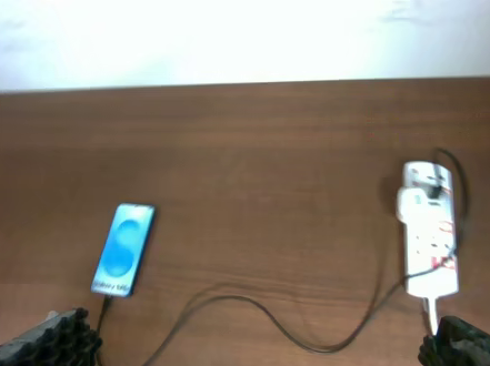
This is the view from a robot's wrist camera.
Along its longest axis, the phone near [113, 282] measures 0.157 m.
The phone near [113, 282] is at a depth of 0.592 m.
